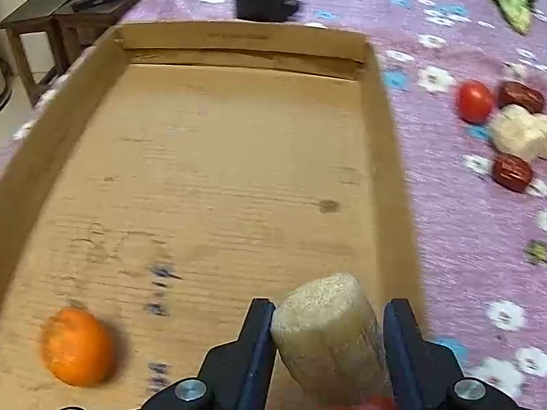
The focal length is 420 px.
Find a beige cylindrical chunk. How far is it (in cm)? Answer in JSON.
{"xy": [324, 328], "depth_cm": 10.5}
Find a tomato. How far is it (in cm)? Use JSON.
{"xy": [475, 99], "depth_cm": 28.6}
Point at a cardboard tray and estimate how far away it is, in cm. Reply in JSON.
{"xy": [200, 170], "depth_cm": 23.5}
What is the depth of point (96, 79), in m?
0.260
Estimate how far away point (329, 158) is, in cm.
25.7
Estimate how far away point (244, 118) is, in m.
0.271
